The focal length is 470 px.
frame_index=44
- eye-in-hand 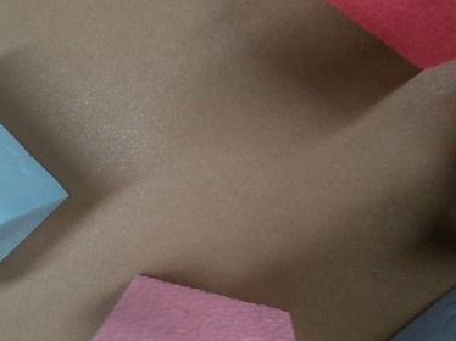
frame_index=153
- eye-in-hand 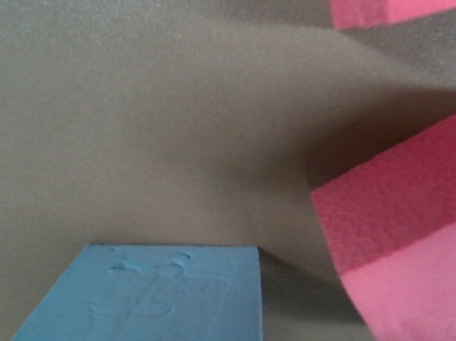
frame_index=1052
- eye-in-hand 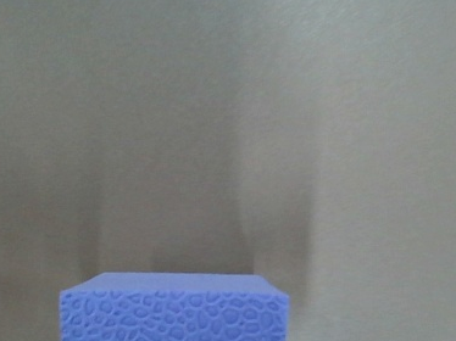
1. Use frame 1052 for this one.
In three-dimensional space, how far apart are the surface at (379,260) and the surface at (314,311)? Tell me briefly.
Straight line: 3.3 cm.
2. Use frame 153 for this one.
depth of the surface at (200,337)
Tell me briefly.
It's about 11.1 cm away.
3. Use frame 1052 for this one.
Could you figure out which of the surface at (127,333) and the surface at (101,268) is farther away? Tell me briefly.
The surface at (101,268) is more distant.
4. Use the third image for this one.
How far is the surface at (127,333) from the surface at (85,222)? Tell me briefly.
The distance is about 7.5 cm.
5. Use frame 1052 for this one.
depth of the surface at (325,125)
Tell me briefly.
19.3 cm from the camera.
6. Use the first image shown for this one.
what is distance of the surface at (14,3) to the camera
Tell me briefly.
Close to 16.9 cm.
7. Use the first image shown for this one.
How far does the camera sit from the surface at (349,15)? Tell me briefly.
Somewhere near 16.4 cm.
